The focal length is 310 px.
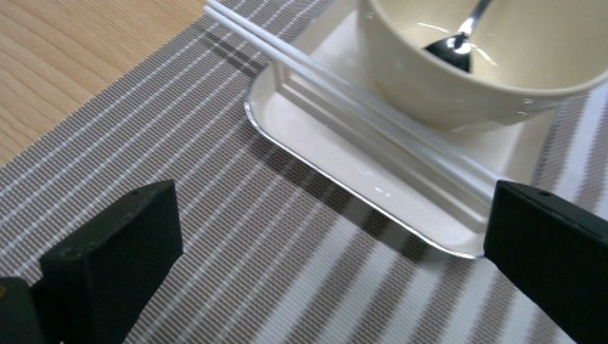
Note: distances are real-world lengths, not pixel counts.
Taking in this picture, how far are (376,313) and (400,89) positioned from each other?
10.4cm

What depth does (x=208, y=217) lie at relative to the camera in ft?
0.507

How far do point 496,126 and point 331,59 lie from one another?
103 mm

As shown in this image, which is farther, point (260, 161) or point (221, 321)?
point (260, 161)

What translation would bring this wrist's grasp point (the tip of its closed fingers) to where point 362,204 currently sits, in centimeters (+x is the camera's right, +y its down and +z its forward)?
(2.2, 1.1, 5.1)

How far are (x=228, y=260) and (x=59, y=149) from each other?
0.357ft

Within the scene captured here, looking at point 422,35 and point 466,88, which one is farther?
point 422,35

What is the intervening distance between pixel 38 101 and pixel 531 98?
244 mm

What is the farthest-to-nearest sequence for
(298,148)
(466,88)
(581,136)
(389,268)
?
(581,136), (298,148), (389,268), (466,88)

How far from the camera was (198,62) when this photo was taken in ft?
0.638

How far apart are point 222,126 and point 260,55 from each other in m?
0.058

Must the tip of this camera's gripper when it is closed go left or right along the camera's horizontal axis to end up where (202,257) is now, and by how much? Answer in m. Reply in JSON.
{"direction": "left", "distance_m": 0.056}

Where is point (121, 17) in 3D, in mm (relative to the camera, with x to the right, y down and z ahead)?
(-121, -102, 205)

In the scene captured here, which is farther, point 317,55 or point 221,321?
point 317,55

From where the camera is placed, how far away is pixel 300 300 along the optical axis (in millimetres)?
142

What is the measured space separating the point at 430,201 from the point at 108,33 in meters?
0.222

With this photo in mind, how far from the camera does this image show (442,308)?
145mm

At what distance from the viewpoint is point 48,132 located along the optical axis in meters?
0.167

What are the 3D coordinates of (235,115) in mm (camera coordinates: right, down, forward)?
(-39, -32, 180)

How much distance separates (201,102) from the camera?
18.2 centimetres

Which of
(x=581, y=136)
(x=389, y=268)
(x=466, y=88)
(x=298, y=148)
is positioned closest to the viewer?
(x=466, y=88)

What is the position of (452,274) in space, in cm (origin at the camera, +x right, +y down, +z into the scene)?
(7.3, 5.1, 15.2)

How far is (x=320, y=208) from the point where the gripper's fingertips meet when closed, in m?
0.050

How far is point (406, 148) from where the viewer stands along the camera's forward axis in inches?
6.99

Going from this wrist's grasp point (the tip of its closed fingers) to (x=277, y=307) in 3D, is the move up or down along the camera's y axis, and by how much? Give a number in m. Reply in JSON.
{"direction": "down", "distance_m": 0.055}

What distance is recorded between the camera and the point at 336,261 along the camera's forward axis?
0.494ft

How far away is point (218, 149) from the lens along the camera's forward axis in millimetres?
170
